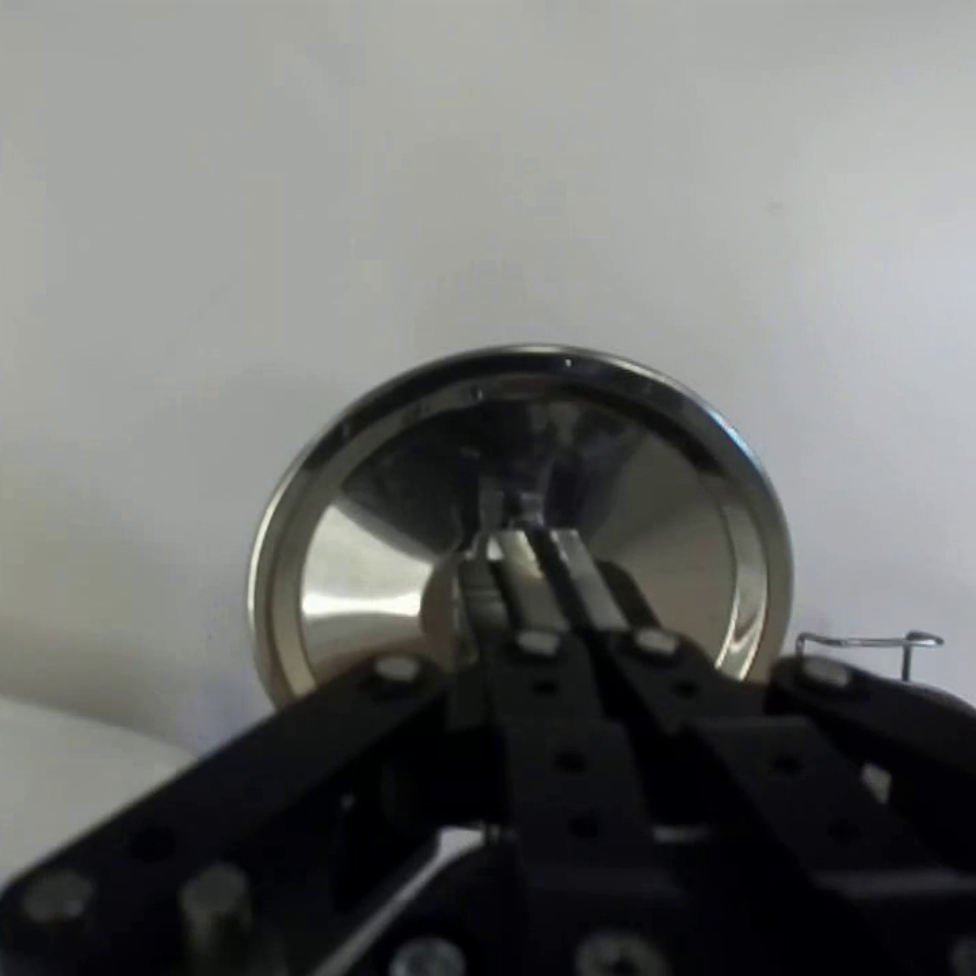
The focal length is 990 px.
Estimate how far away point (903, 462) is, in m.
0.293
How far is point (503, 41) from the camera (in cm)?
26.9
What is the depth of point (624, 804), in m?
0.092
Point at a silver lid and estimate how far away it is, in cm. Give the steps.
Location: (521, 435)
Edges: (259, 532), (777, 502)
Size in the image = sqrt((777 - 259)^2 + (532 - 502)^2) = 519 px
Real size: about 9.8 cm
Distance from the camera = focal length * real size / size in the image = 990 * 9.8 / 519 = 18.7 cm
